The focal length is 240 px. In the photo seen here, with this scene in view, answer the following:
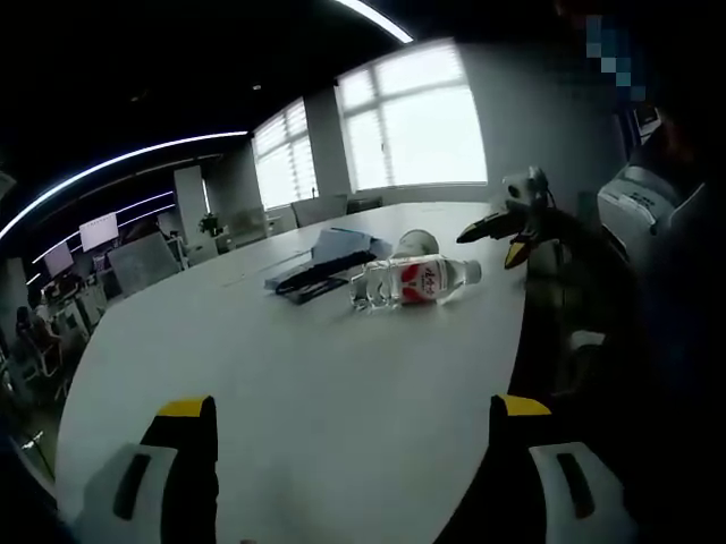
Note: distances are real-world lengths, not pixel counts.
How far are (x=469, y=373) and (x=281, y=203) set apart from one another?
16.892 feet

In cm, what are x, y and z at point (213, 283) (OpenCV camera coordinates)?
(-37.6, -0.1, 53.2)

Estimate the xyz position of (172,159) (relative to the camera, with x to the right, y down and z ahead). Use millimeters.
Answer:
(-4471, -2981, 3782)

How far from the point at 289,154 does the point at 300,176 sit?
54.9 cm

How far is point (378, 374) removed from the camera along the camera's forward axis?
0.646 feet

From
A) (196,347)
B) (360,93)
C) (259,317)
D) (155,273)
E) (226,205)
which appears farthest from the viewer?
(226,205)

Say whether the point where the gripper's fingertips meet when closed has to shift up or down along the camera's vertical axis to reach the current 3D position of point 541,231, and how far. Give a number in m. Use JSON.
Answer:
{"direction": "up", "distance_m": 0.142}

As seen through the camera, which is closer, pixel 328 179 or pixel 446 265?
pixel 446 265

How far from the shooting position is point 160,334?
0.31 metres

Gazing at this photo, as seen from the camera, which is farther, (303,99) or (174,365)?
(303,99)

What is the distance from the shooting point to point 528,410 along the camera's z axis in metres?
0.07

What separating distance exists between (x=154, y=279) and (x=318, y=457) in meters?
1.53

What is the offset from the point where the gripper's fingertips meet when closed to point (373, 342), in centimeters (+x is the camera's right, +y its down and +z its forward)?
(1.6, 1.0, 11.7)

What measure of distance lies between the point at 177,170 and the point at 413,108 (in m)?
5.78

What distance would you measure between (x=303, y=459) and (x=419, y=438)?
78mm

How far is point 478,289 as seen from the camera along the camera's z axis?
1.020 feet

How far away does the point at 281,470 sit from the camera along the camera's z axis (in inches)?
4.54

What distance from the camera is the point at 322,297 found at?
1.191 feet

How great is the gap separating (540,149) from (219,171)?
7.23 m

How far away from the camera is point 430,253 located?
36.5 centimetres

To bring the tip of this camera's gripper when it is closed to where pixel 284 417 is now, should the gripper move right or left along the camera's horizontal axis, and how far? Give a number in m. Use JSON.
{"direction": "left", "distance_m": 0.058}

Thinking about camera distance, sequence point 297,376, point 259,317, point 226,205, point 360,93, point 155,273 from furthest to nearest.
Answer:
point 226,205, point 360,93, point 155,273, point 259,317, point 297,376

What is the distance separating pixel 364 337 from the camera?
253 millimetres

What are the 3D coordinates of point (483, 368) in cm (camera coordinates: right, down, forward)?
(10.6, 7.3, 17.7)

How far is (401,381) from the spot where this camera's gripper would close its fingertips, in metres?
0.08

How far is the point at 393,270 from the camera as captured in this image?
297 mm
